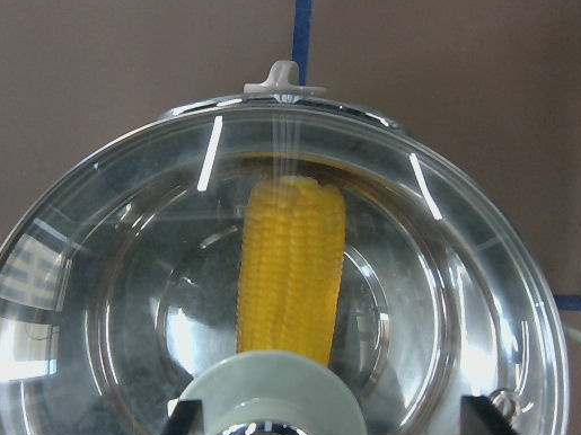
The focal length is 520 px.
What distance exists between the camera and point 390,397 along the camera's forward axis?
0.962ft

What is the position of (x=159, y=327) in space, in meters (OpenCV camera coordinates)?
(-0.074, 0.062, 0.294)

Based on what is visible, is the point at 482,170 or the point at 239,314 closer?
the point at 239,314

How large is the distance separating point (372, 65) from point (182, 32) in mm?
118

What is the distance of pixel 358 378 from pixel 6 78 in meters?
0.281

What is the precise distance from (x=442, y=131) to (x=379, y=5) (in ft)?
0.282

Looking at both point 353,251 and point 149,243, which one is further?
point 353,251

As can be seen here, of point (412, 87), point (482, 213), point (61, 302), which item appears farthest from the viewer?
point (412, 87)

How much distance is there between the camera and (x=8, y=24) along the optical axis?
1.041 ft

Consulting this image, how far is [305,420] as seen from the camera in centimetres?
16.0

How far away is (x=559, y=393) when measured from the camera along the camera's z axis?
20.9 centimetres

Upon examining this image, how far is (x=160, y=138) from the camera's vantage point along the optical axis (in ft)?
0.669

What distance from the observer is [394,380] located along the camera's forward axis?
0.295 metres

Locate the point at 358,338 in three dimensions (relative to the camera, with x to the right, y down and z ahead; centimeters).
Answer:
(4.0, 7.2, 31.0)

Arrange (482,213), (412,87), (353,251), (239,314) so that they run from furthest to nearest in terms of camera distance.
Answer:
1. (412,87)
2. (353,251)
3. (239,314)
4. (482,213)

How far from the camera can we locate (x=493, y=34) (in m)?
0.317

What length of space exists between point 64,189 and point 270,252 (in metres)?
0.092

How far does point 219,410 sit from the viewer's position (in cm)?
16.6

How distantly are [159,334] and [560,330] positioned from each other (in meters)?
0.202

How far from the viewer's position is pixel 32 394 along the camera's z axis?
219 mm

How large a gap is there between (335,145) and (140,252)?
11.9cm

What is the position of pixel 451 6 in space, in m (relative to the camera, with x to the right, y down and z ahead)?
(0.098, -0.128, 0.315)

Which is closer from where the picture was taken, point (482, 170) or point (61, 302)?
point (61, 302)
